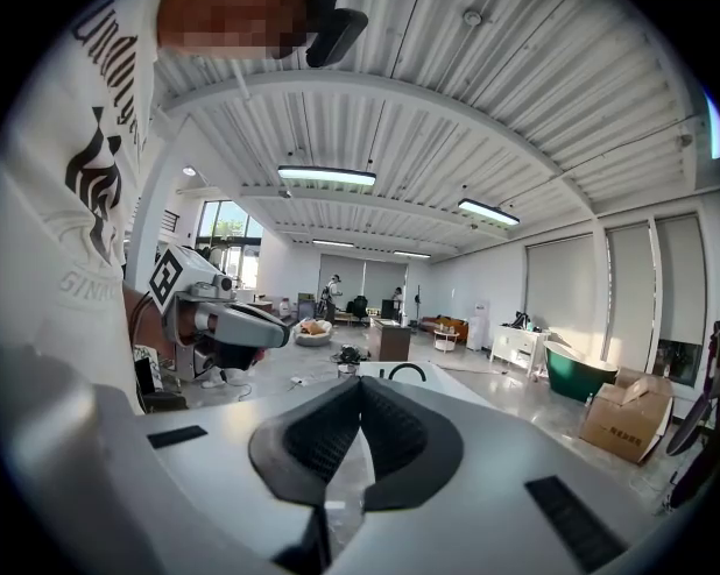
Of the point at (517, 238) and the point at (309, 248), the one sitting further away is the point at (309, 248).
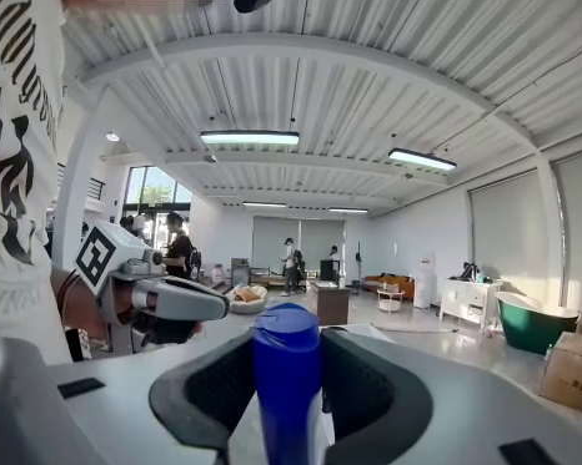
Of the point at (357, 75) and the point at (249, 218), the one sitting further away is the point at (249, 218).
